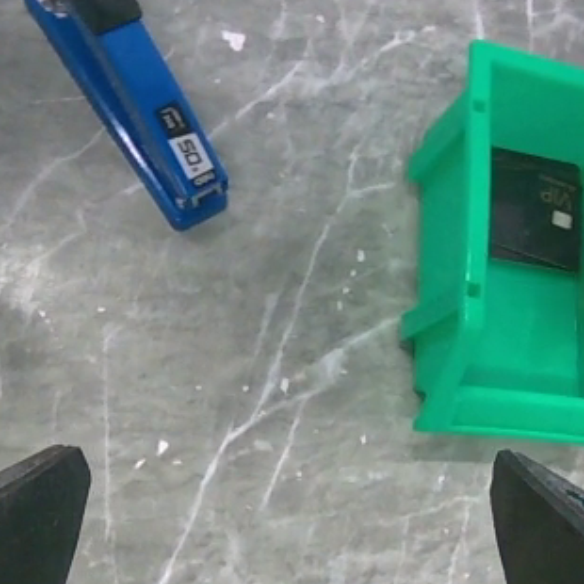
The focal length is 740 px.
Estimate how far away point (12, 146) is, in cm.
35.5
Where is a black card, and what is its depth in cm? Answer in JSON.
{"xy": [534, 191], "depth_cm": 42.1}
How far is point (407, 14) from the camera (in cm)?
43.3
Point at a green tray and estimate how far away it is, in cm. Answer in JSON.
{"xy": [517, 343], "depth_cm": 41.2}
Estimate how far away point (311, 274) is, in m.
0.387
